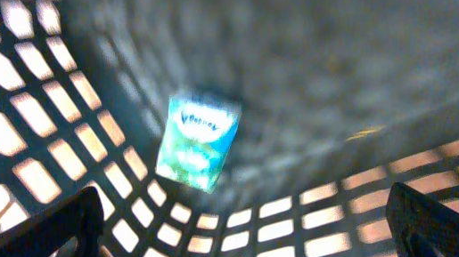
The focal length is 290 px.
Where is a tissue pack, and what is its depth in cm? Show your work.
Position in the image: (201, 128)
Endpoints: (165, 128), (227, 149)
Span in the image = sqrt((227 - 165)^2 + (149 - 128)^2) = 65 px
Physical span: about 5.1 cm
Distance = focal length * physical span / span in the image = 290 * 5.1 / 65 = 22.8 cm
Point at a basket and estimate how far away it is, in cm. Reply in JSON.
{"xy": [56, 139], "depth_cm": 19.2}
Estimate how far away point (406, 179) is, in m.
0.20
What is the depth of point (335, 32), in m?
0.21
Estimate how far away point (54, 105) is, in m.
0.20
